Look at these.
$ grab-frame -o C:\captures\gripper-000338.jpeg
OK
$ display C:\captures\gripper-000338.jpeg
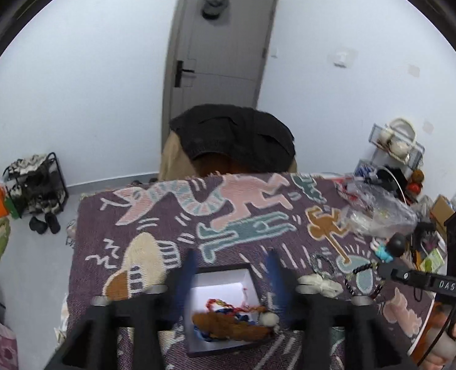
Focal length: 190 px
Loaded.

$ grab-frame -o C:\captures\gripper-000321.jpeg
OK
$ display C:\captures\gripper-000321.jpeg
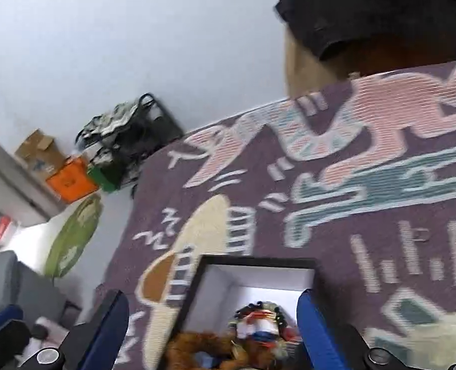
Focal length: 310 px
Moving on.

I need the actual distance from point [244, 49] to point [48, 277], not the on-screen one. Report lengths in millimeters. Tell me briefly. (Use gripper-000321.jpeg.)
Estimated: 2008 mm.
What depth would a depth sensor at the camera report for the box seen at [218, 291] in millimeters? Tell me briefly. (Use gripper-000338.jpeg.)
About 257 mm from the camera.
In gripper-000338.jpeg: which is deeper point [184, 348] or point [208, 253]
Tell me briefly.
point [208, 253]
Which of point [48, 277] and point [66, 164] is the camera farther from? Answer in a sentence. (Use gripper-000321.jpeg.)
Point [66, 164] is farther.
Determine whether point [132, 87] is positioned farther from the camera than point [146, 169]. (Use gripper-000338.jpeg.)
no
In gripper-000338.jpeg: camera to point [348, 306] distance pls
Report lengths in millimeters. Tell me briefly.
61 mm, roughly.
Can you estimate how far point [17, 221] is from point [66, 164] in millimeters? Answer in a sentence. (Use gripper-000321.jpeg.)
That's roughly 1222 mm.
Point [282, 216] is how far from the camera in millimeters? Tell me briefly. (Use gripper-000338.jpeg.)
Estimated at 440 mm.
